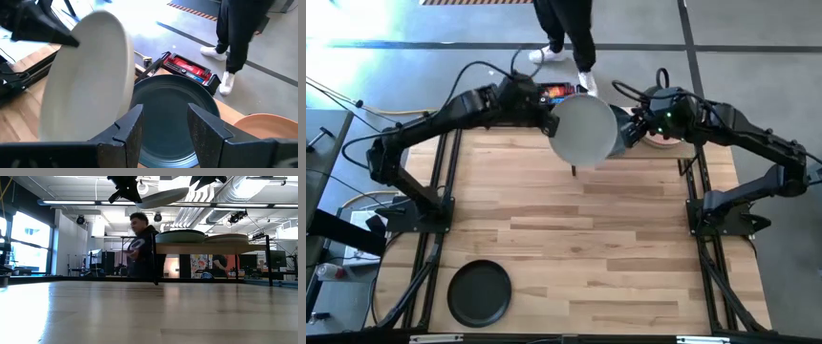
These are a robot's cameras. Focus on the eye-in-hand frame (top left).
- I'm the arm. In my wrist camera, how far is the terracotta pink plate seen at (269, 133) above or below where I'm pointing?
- 129 mm down
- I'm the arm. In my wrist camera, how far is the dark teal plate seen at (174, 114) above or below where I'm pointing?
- 113 mm down
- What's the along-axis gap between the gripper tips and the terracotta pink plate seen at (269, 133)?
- 134 mm
